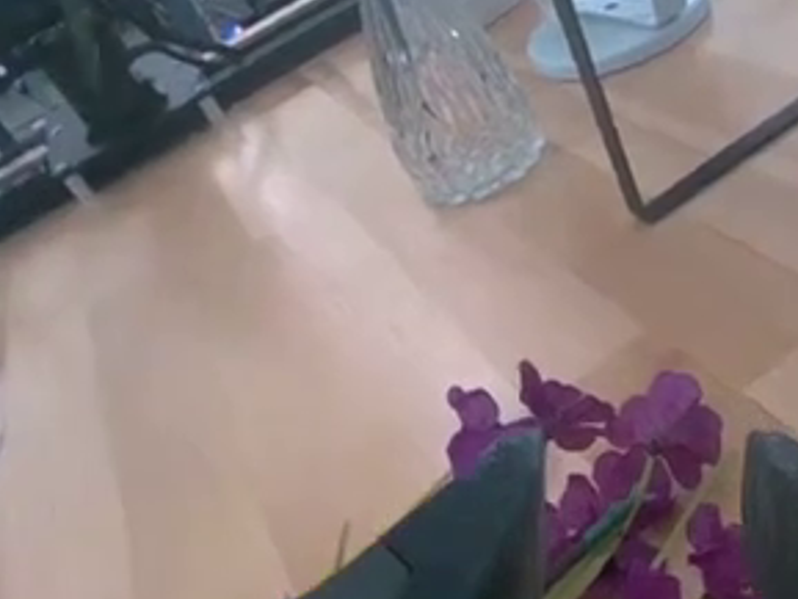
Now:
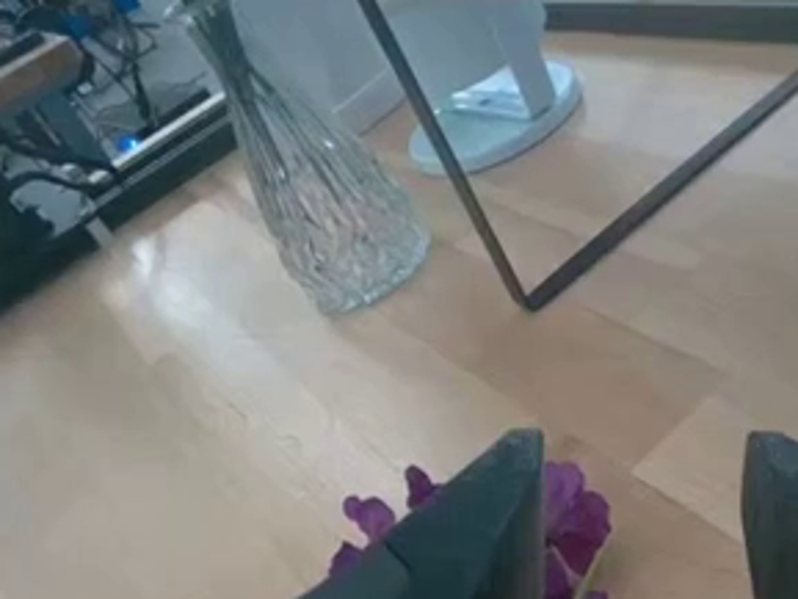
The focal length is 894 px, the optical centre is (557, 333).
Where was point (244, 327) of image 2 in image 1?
[351, 213]
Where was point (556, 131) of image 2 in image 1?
[682, 41]
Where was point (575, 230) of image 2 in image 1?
[697, 145]
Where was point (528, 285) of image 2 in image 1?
[646, 196]
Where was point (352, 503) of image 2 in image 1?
[455, 394]
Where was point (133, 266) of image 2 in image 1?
[243, 145]
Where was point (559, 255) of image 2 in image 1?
[678, 168]
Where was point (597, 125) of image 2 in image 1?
[726, 39]
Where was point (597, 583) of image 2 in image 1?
[710, 496]
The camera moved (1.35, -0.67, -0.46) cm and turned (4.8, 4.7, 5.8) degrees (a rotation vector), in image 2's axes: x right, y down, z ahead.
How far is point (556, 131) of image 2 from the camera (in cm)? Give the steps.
Same point in image 1: (682, 41)
Lens distortion: small
With the camera's turn undone = (682, 41) rotated by (-4.8, -4.7, -5.8) degrees = (581, 116)
Shift in x = 581 - 556 = 25 px
Pixels from centre = 581 - 557 = 24 px
Depth = (focal length * move right - pixels from centre * move ahead) / shift = (894 * 1.35 - 24 * (-0.46)) / 25 = (1206.9 - (-11.04)) / 25 = 1217.94 / 25 = 48.7 cm
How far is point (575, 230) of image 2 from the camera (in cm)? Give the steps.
Same point in image 1: (697, 145)
Lens distortion: small
With the camera's turn undone = (697, 145) rotated by (-4.8, -4.7, -5.8) degrees = (606, 214)
Shift in x = 606 - 575 = 31 px
Pixels from centre = 606 - 557 = 49 px
Depth = (focal length * move right - pixels from centre * move ahead) / shift = (894 * 1.35 - 49 * (-0.46)) / 31 = (1206.9 - (-22.54)) / 31 = 1229.44 / 31 = 39.7 cm
